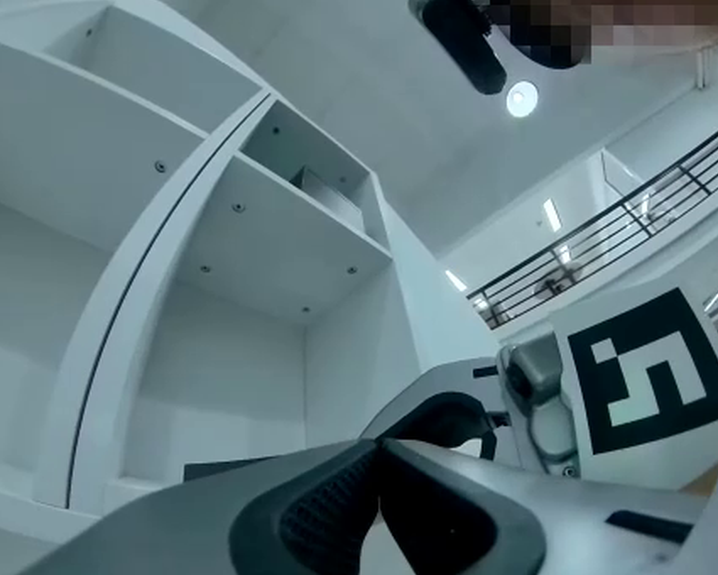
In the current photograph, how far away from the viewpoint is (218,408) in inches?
12.82

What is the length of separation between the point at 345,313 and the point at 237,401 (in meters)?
0.228

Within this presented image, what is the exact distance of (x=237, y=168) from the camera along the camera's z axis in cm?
27.6

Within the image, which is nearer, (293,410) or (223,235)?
(223,235)

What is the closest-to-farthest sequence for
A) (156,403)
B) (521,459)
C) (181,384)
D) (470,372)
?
(521,459) → (470,372) → (156,403) → (181,384)

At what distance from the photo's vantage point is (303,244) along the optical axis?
0.368 metres

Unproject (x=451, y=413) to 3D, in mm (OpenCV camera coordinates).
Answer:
(56, 75, 135)

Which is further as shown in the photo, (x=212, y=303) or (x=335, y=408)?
(x=212, y=303)

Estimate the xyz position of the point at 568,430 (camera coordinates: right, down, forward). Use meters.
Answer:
(0.091, 0.060, 0.080)

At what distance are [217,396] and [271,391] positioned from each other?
9.1 centimetres

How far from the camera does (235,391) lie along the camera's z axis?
0.357m

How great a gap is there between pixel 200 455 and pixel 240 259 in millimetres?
284

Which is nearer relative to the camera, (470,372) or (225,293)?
(470,372)

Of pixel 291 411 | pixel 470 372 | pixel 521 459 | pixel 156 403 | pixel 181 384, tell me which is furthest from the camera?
pixel 291 411

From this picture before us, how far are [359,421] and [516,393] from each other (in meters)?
0.256

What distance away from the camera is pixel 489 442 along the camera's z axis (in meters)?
0.110

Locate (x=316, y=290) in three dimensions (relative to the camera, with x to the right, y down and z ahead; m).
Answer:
(-0.073, 0.004, 0.442)

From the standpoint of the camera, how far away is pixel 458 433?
141 mm

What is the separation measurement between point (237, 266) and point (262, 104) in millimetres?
296

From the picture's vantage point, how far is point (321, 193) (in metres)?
0.393

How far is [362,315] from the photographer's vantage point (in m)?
0.406

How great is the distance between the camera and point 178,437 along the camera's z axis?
0.265 metres

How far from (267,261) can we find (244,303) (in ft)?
0.387
